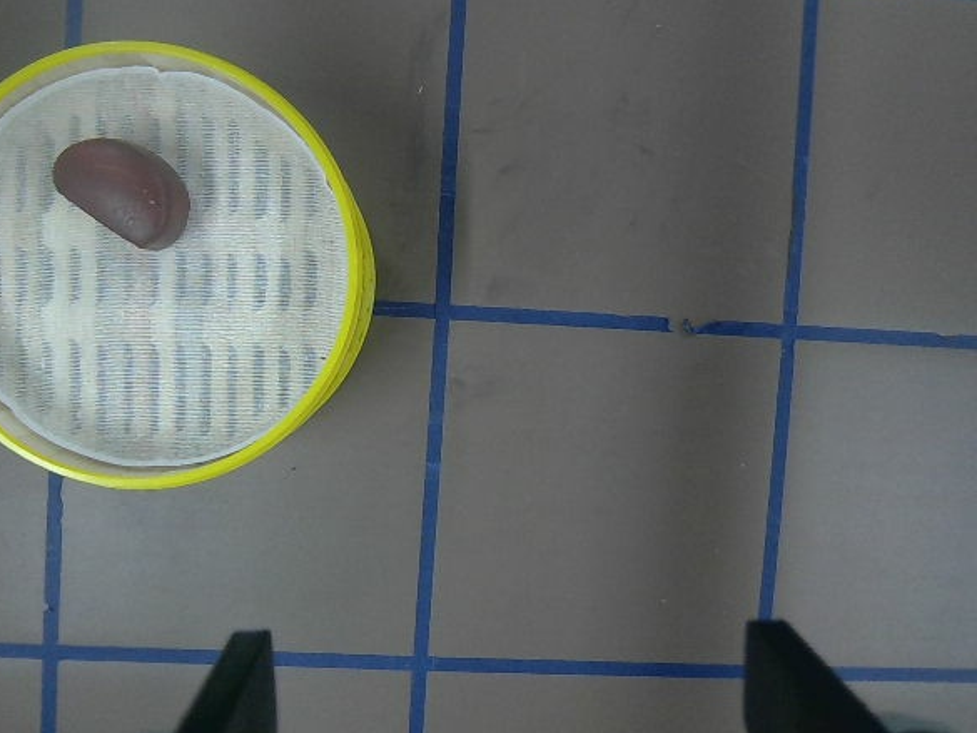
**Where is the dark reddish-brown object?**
It is on the white textured liner inside the round yellow-rimmed container.

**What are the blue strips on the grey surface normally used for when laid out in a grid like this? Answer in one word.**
Marking

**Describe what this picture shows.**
A round container with a yellow rim and a white liner holds a dark reddish-brown, half-moon-shaped object, and it sits on a grey surface marked with a grid of blue lines, with two dark gripper fingers at the bottom edge.

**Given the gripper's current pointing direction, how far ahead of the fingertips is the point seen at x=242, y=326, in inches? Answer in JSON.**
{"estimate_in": 10.4}

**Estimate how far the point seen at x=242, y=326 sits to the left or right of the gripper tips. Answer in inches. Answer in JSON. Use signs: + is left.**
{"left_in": 4.8}

